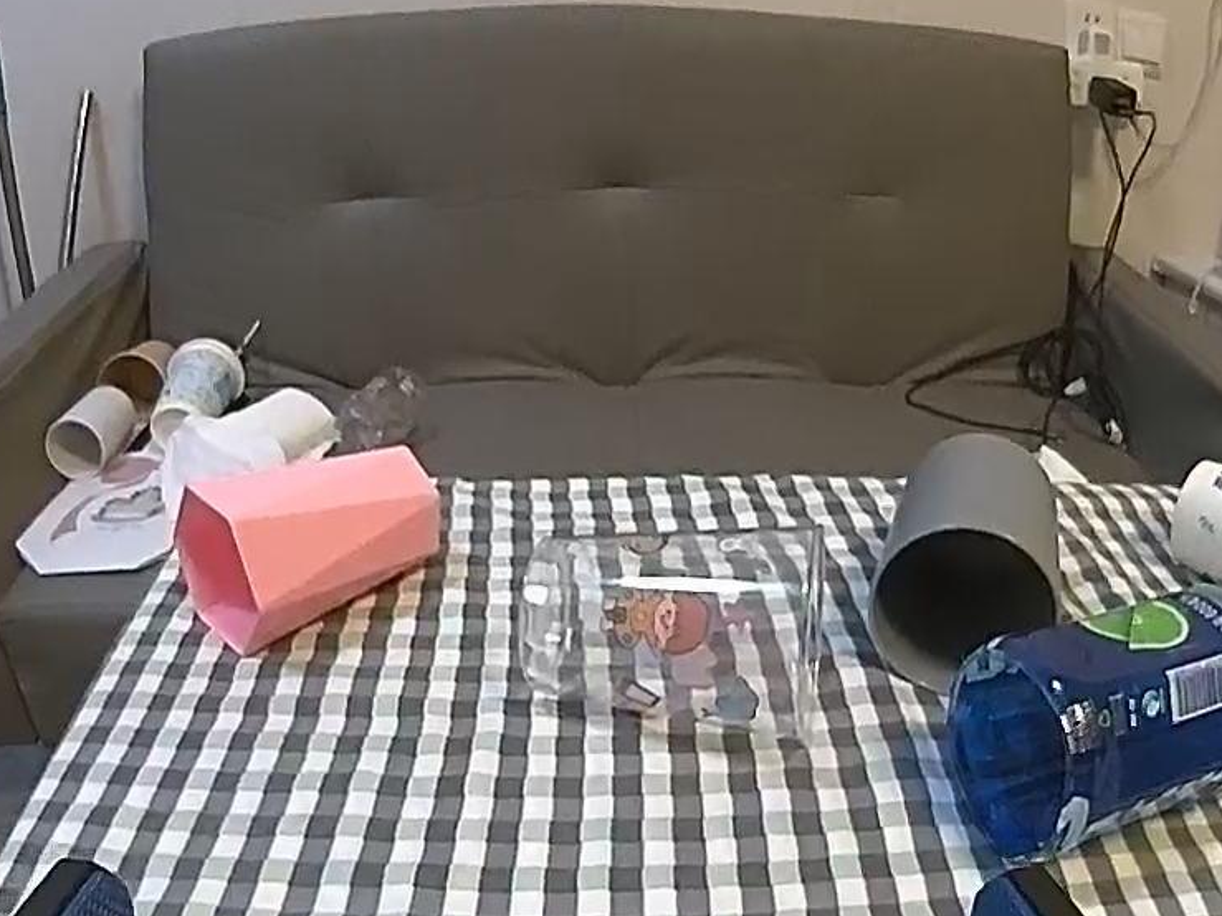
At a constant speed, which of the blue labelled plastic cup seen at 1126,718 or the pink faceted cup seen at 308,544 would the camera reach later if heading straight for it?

the pink faceted cup

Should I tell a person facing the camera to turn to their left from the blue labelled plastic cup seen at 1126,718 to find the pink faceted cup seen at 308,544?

no

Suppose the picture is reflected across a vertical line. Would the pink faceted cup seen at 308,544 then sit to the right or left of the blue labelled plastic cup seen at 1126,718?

right

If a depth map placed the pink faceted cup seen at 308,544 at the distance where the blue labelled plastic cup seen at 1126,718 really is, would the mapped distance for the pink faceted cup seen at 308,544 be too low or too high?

too low

